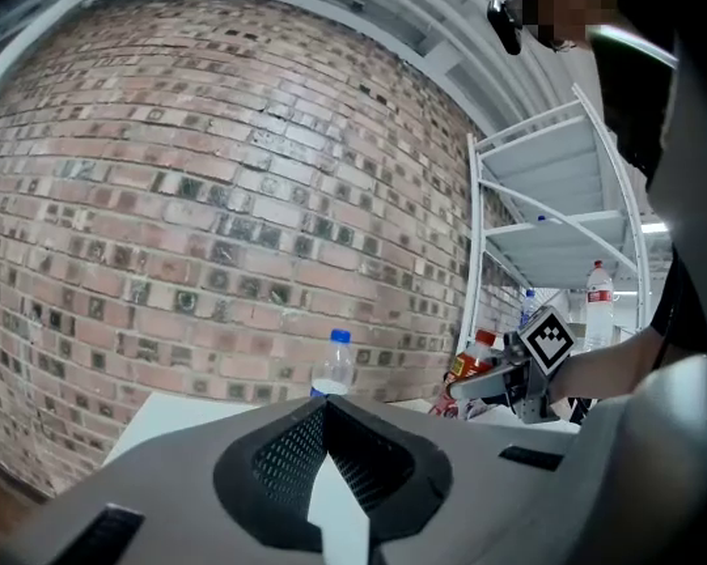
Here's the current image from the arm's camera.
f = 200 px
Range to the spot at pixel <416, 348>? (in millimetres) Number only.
639
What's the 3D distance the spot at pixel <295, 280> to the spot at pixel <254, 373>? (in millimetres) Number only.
236
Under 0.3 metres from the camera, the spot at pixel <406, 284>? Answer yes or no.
No
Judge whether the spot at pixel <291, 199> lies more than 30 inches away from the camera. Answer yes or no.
No
